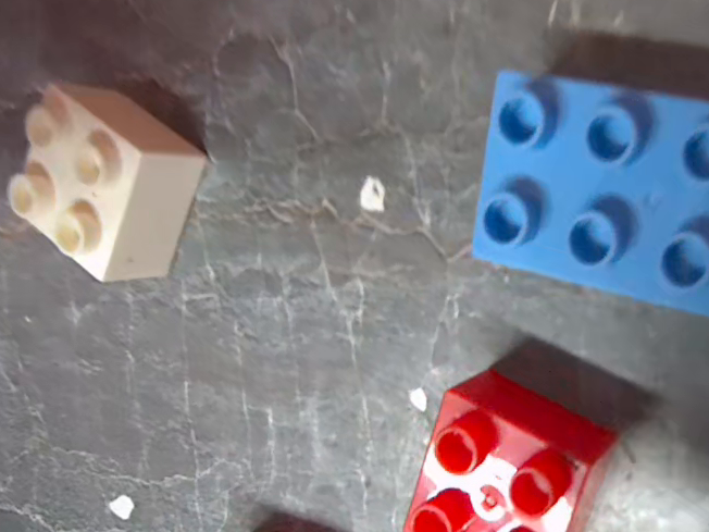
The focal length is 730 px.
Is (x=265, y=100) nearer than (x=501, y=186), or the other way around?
(x=501, y=186)

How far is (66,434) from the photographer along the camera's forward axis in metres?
0.235

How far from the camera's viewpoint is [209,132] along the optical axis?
19.6cm

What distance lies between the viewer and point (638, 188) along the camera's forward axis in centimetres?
11.6

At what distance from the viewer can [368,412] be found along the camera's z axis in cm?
17.6

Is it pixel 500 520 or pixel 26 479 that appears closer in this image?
pixel 500 520

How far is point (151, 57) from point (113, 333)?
0.224 feet

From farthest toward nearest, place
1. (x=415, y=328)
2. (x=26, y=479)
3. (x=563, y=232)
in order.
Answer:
(x=26, y=479) → (x=415, y=328) → (x=563, y=232)

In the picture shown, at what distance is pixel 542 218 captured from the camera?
12.6 cm

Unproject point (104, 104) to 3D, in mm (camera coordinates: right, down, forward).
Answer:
(-54, -34, 196)

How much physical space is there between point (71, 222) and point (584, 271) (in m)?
0.121

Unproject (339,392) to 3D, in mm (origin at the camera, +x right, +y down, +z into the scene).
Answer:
(-2, 28, 180)

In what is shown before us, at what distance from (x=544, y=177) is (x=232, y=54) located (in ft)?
0.303

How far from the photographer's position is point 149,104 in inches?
8.12

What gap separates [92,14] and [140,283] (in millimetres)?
64

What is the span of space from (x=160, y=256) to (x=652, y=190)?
12.8 cm

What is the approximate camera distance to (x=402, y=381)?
6.67 inches

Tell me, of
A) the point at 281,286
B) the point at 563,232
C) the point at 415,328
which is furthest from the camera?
the point at 281,286

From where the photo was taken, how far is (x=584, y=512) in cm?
14.0

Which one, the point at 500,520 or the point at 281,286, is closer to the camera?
the point at 500,520

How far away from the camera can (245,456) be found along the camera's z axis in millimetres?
198

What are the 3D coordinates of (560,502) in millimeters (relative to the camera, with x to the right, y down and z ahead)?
(38, 41, 129)
